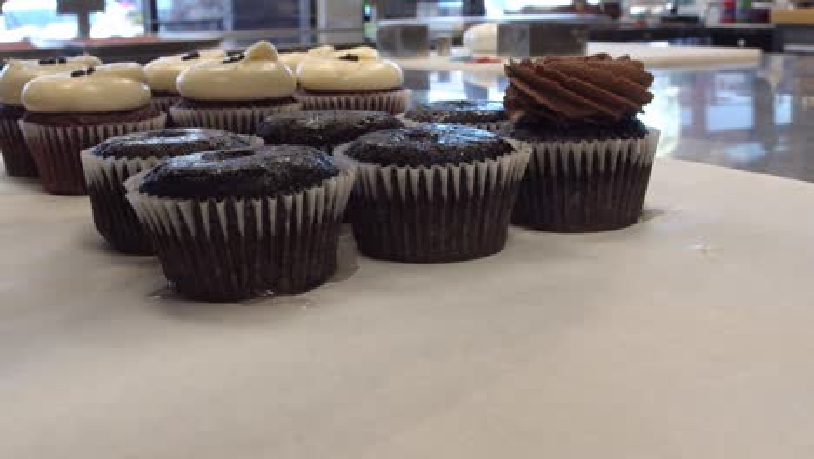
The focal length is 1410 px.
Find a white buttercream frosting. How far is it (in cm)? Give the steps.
Position in the image: (89, 91)
Edges: (23, 96), (146, 86)
Span in pixels = sqrt((146 - 23)^2 + (96 - 86)^2) = 123 px
Actual span ≈ 5.8 cm
Depth = focal length * actual span / span in pixels = 1410 * 5.8 / 123 = 66.5 cm
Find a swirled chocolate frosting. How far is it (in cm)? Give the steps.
Position in the image: (576, 89)
Edges: (507, 93), (649, 86)
Span in pixels = sqrt((649 - 507)^2 + (93 - 86)^2) = 142 px
Actual span ≈ 5.9 cm
Depth = focal length * actual span / span in pixels = 1410 * 5.9 / 142 = 58.6 cm
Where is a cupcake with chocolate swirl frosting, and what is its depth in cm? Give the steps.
Position in the image: (581, 141)
Edges: (574, 58), (587, 230)
Span in pixels = sqrt((587 - 574)^2 + (230 - 58)^2) = 172 px
Actual span ≈ 7.1 cm
Depth = focal length * actual span / span in pixels = 1410 * 7.1 / 172 = 58.2 cm
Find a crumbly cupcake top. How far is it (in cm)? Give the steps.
Position in the image: (240, 172)
Edges: (140, 183), (334, 166)
Span in pixels = sqrt((334 - 140)^2 + (183 - 166)^2) = 195 px
Actual span ≈ 7.1 cm
Depth = focal length * actual span / span in pixels = 1410 * 7.1 / 195 = 51.3 cm
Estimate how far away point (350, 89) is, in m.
0.735
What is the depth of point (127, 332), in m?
0.470
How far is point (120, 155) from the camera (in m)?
0.574
